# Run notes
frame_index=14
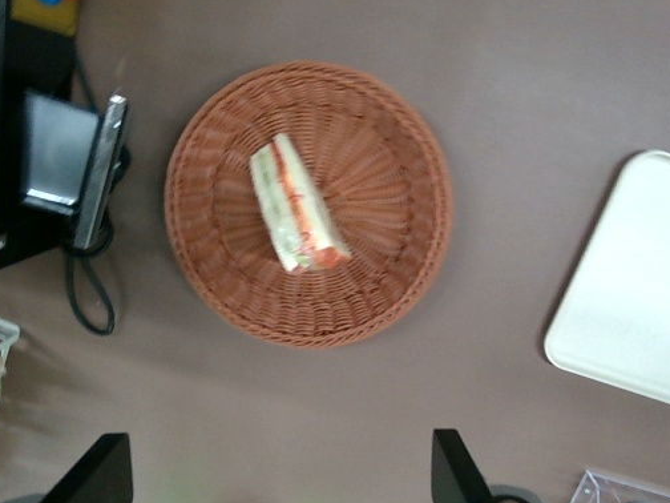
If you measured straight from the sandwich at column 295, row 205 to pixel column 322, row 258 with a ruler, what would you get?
~5.6 cm
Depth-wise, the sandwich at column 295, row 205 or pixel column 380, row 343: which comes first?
The sandwich at column 295, row 205
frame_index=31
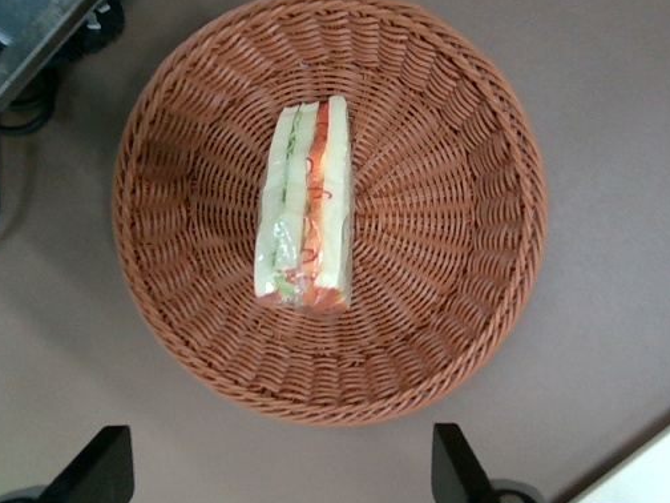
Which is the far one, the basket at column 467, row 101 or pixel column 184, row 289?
Pixel column 184, row 289
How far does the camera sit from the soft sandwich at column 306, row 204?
~29.9 cm
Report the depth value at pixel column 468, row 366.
~34.9 cm
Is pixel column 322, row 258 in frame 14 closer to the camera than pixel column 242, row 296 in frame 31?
No
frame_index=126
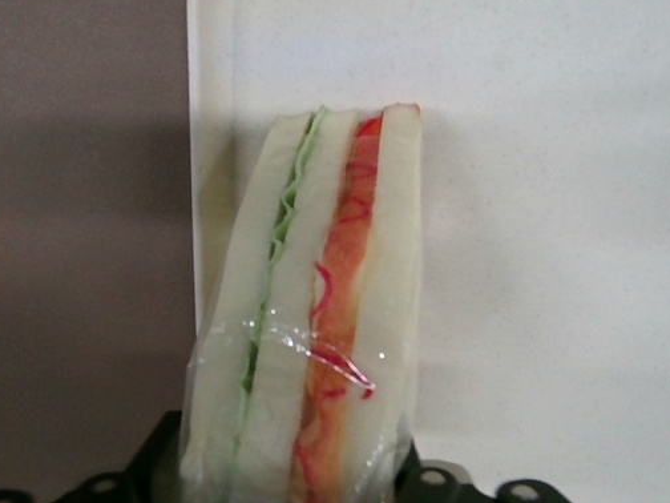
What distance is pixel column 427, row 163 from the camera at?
~17.2 cm
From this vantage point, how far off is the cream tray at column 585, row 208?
~17.0 cm
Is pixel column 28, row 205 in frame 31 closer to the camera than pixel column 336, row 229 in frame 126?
No
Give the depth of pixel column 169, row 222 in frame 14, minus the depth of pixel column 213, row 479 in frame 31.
8.4 cm
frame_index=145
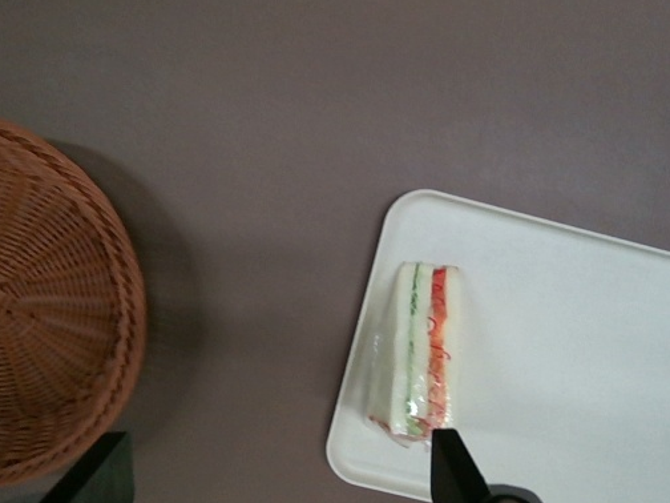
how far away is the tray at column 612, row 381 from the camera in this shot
~44.2 cm
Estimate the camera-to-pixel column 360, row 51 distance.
~42.4 cm
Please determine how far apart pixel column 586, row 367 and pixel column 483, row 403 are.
~9.6 cm
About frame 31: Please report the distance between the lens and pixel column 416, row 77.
~35.4 cm
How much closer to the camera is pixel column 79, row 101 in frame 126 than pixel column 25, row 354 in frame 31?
27.0 cm
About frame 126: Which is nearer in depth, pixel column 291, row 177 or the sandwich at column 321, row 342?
The sandwich at column 321, row 342
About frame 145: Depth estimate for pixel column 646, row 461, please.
~44.8 cm
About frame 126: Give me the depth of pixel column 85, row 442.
~22.5 cm
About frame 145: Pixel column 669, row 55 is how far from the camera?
~41.5 cm
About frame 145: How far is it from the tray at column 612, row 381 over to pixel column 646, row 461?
~8.3 cm
